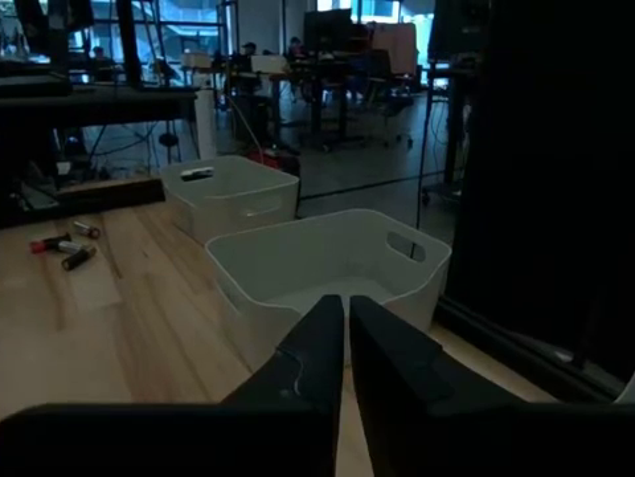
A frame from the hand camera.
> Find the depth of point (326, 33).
The camera is separated from point (326, 33) by 4.03 metres.
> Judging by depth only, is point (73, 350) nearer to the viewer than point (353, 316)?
no
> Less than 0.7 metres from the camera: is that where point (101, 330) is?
yes
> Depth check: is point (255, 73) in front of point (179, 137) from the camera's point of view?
no
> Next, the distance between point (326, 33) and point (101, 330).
distance from point (326, 33) to point (101, 330) is roughly 4.16 metres
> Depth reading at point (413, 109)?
From the viewpoint of this photo, point (413, 109) is 4.59 metres away.
